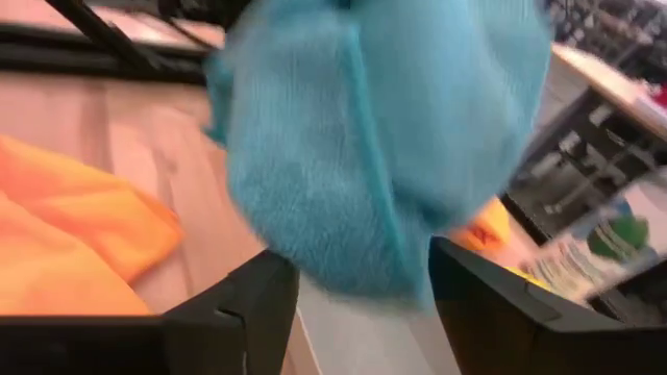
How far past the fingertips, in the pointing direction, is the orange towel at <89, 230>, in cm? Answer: 13.9 centimeters
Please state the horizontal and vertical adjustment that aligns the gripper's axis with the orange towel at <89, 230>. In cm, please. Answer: Left by 20.4 centimeters, then down by 6.7 centimeters
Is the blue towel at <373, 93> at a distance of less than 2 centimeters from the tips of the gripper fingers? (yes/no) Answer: No
